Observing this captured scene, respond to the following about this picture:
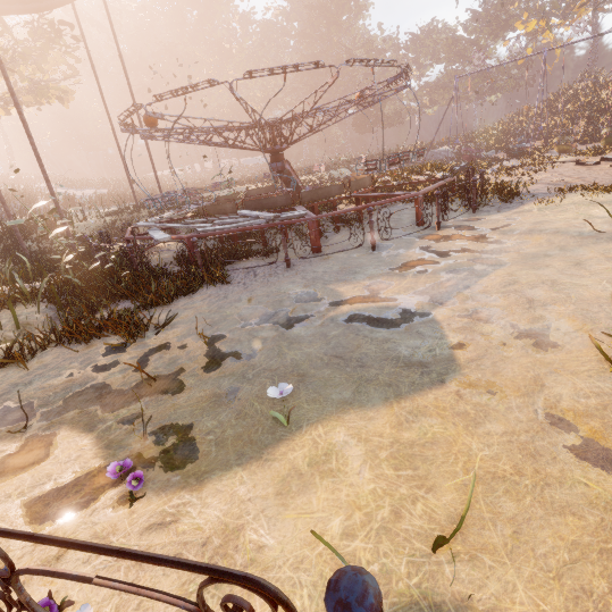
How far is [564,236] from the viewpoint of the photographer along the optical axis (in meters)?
6.66

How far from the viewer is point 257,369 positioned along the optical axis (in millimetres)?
4248

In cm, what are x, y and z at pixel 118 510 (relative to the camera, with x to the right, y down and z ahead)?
(-137, 150, 270)

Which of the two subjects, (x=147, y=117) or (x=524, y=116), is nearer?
(x=147, y=117)

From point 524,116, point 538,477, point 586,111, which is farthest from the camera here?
point 524,116

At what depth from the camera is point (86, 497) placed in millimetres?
2869

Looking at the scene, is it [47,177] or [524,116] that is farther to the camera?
[524,116]

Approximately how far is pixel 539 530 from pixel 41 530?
129 inches

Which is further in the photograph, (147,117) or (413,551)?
(147,117)

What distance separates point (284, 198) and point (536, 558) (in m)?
10.3

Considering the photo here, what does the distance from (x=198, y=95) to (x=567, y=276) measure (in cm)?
6525

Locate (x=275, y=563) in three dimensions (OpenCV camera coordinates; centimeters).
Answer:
(-18, 148, 212)

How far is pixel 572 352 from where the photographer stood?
3.49m

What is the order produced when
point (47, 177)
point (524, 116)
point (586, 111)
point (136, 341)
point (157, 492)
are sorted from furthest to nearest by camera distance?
point (524, 116) → point (586, 111) → point (47, 177) → point (136, 341) → point (157, 492)

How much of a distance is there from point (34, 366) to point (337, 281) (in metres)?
4.95

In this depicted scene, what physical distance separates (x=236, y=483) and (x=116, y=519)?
0.86m

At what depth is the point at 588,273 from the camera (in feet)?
16.8

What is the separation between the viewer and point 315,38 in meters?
59.4

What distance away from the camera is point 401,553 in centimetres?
206

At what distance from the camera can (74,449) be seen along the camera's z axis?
344 centimetres

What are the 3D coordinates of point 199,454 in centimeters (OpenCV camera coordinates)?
(-91, 126, 312)

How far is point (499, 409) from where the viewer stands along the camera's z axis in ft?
9.90

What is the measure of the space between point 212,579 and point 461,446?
2.12m
